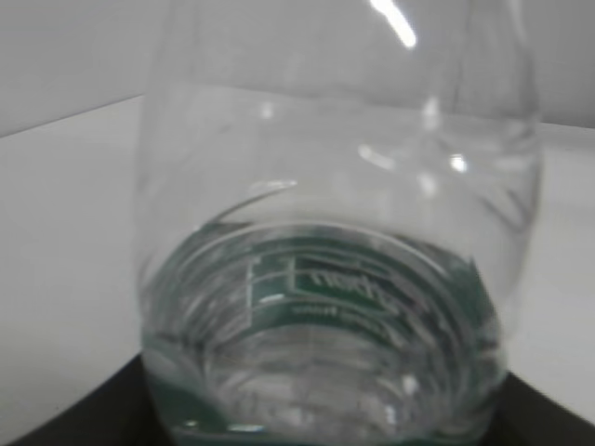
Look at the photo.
Prompt: In terms of depth, which comes first from the camera: the point at 515,77 or the point at 525,160?
Response: The point at 525,160

Prompt: From the point at 507,216, how far is the point at 525,160?
Response: 12.0 cm

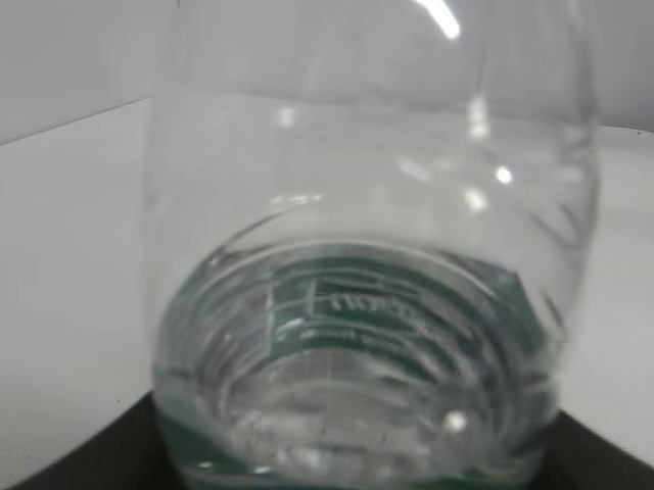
Prompt: In terms of depth, which comes first from the camera: the point at 553,262 or the point at 651,120?
Response: The point at 553,262

Prompt: From the point at 132,102, how far is the point at 67,44?
Response: 9.3 cm

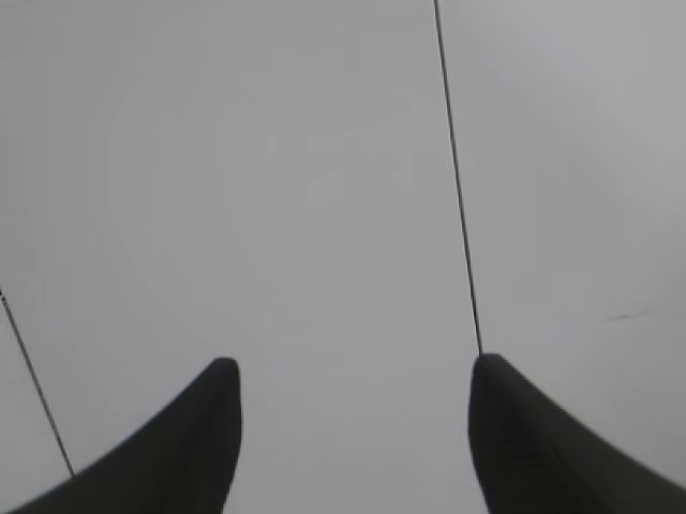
Prompt: In terms of depth, which comes first from the camera: the point at 286,36 or the point at 271,357?
Response: The point at 286,36

Prompt: From the point at 218,220, how far is the point at 271,357?
Response: 14.2 cm

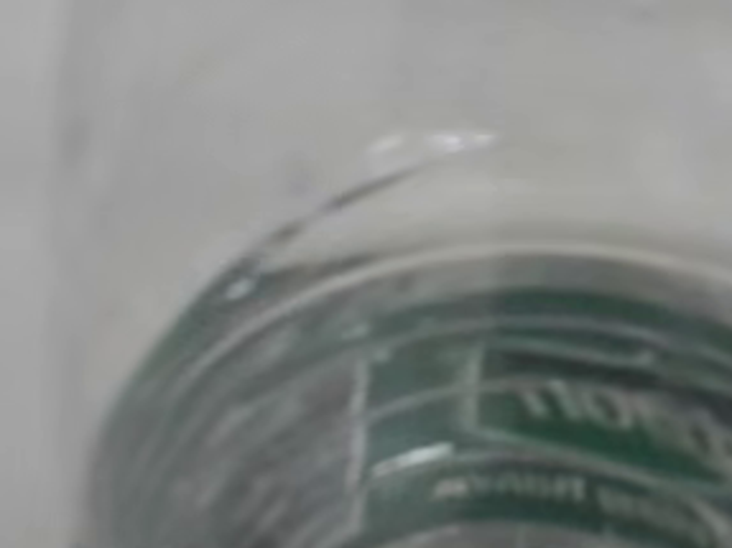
Prompt: In terms of depth, which comes first from the camera: the point at 429,34 or the point at 592,200?
Response: The point at 592,200

Prompt: From the point at 621,177, how far is the point at 490,210?
Response: 4.0 cm

